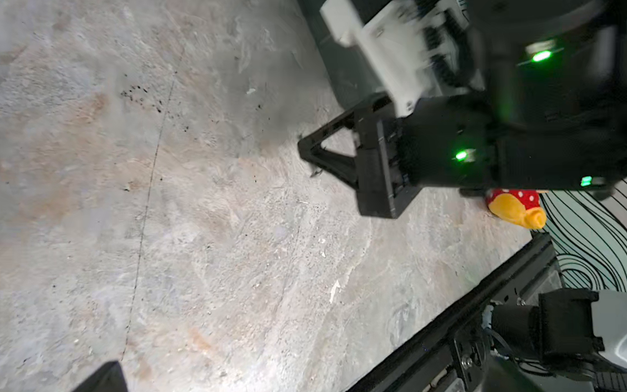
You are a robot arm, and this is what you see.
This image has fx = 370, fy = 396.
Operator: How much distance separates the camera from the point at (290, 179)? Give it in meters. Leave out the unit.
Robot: 0.374
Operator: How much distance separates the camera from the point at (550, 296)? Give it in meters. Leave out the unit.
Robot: 0.481
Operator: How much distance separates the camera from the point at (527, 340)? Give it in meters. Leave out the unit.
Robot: 0.488
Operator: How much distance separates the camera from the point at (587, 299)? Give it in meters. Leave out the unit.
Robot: 0.446
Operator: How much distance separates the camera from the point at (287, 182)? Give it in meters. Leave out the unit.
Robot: 0.371
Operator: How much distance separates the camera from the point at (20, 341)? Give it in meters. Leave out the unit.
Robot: 0.227
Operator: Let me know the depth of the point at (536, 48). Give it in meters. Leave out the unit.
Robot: 0.145
